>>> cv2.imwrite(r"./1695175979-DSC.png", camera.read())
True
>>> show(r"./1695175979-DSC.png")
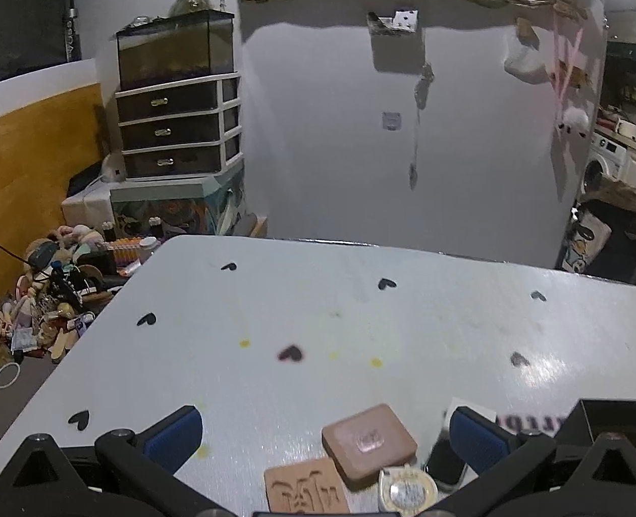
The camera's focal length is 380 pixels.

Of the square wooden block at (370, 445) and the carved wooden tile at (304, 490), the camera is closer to the carved wooden tile.
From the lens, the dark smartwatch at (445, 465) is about 286 millimetres away.
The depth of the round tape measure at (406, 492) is 261 millimetres.
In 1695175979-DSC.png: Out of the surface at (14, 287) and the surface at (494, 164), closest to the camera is the surface at (14, 287).
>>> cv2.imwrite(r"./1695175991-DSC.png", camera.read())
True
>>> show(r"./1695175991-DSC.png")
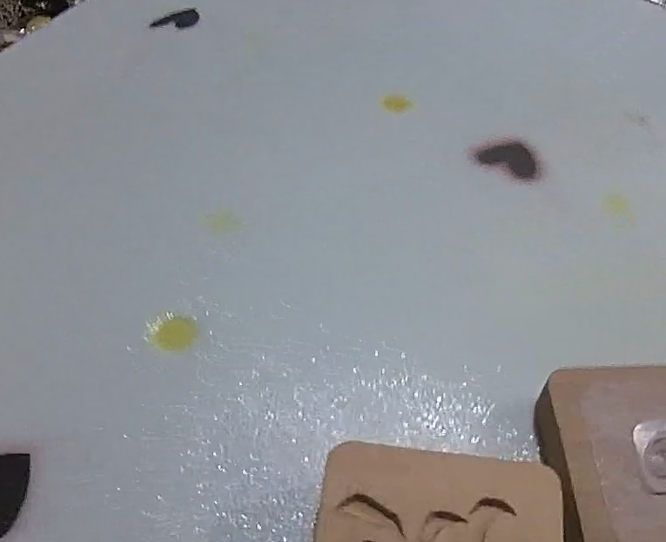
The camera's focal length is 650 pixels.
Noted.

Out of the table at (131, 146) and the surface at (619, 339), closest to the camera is the surface at (619, 339).
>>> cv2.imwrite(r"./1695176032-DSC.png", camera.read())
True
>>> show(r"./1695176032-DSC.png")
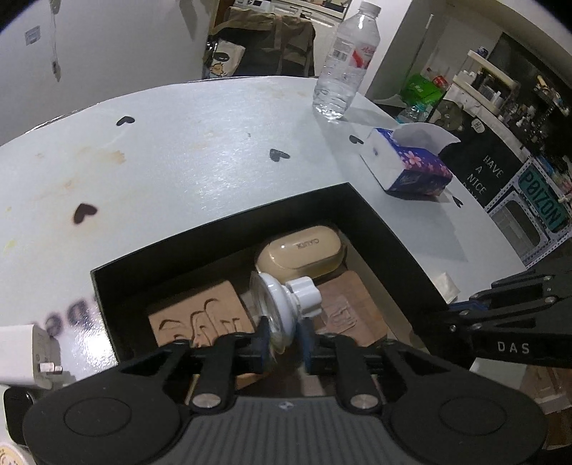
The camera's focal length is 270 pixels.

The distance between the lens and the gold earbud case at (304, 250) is 191 millimetres.
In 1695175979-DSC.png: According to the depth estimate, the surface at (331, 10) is 922 millimetres from the camera.
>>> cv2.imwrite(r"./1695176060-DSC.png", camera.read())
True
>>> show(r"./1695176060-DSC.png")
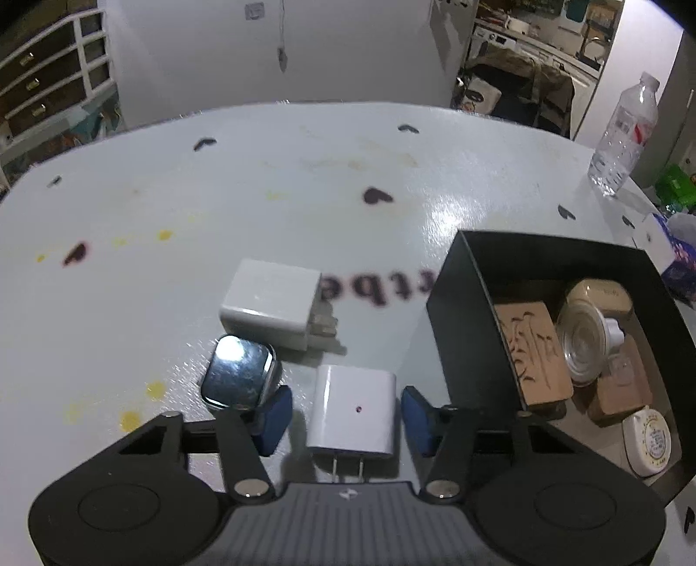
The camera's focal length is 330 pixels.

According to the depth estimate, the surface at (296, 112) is 368 millimetres from the camera.
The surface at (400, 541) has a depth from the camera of 46 millimetres.
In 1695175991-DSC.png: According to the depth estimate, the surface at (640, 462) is 162 millimetres from the camera.
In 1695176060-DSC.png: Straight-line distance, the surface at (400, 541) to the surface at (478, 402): 113 millimetres.
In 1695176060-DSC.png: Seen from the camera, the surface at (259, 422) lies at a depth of 102 millimetres.
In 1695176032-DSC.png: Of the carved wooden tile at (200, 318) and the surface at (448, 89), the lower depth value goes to the carved wooden tile at (200, 318).
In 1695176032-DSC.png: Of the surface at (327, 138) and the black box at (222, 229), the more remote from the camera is the surface at (327, 138).
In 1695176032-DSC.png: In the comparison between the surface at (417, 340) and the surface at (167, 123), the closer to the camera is the surface at (417, 340).
